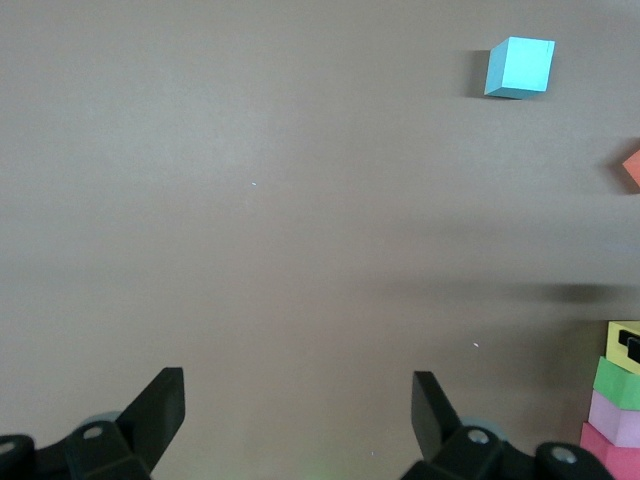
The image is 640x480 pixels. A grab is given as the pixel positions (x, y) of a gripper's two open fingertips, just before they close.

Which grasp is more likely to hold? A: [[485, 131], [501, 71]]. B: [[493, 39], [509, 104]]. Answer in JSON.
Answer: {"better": "B", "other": "finger_hits_object"}

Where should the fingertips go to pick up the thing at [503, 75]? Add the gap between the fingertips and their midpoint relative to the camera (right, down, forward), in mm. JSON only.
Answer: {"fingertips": [[509, 103], [520, 36]], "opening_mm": 86, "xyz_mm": [261, -237, 523]}

